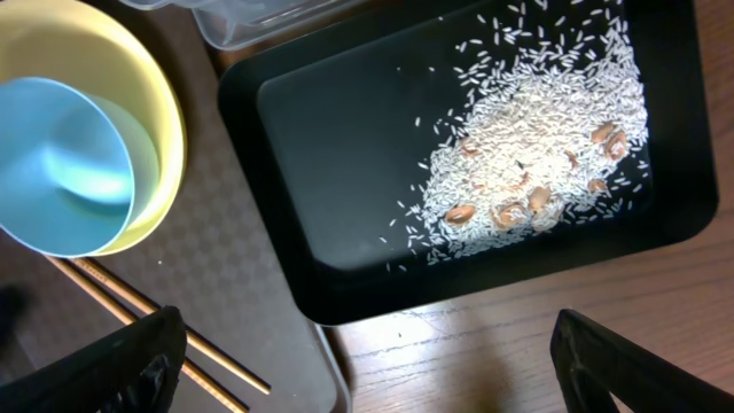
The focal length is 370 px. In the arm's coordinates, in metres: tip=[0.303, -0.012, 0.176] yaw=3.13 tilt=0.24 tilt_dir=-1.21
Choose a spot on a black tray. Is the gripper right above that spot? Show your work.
Black tray: at (322, 91)
Going straight down, the gripper lands at: (387, 200)
Gap right in the picture ≈ -0.047 m
Gap up in the picture ≈ 0.078 m
Picture right, in the arm's axes = (cos(yaw), sin(yaw)) = (cos(3.13), sin(3.13)) = (-1.000, 0.012)
Picture up, in the arm's axes = (-sin(yaw), cos(yaw)) = (-0.012, -1.000)
Move = gap right * picture right + gap up * picture up = -0.047 * (-1.000, 0.012) + 0.078 * (-0.012, -1.000) = (0.046, -0.079) m
Target = tip + move = (0.303, -0.012) + (0.046, -0.079) = (0.349, -0.091) m
Length of the move = sqrt(0.046^2 + (-0.079)^2) = 0.091 m
Lined up (within 0.02 m)? 0.091 >= 0.02, so no
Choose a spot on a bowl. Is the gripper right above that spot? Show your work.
Bowl: at (77, 150)
Going straight down, the gripper lands at: (387, 200)
Gap right in the picture ≈ -0.241 m
Gap up in the picture ≈ 0.034 m
Picture right, in the arm's axes = (cos(yaw), sin(yaw)) = (cos(3.13), sin(3.13)) = (-1.000, 0.012)
Picture up, in the arm's axes = (-sin(yaw), cos(yaw)) = (-0.012, -1.000)
Move = gap right * picture right + gap up * picture up = -0.241 * (-1.000, 0.012) + 0.034 * (-0.012, -1.000) = (0.241, -0.037) m
Target = tip + move = (0.303, -0.012) + (0.241, -0.037) = (0.544, -0.049) m
Length of the move = sqrt(0.241^2 + (-0.037)^2) = 0.244 m
Lined up (within 0.02 m)? 0.244 >= 0.02, so no
